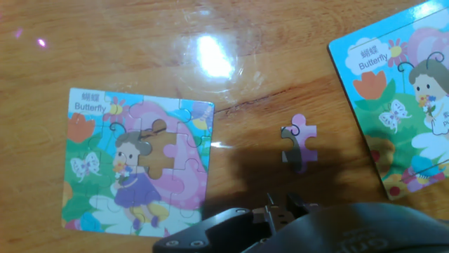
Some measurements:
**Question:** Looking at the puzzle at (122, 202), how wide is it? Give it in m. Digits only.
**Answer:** 0.120

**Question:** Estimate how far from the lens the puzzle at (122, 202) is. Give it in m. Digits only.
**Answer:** 0.274

